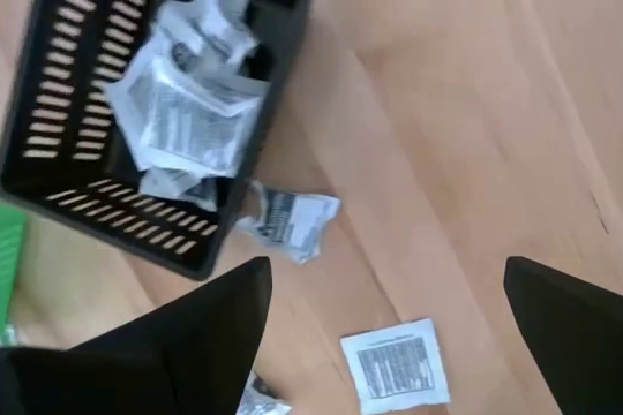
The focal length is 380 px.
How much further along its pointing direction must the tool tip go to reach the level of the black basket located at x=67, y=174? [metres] approx. 0.095 m
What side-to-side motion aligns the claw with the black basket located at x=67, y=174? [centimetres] left by 16.6 cm
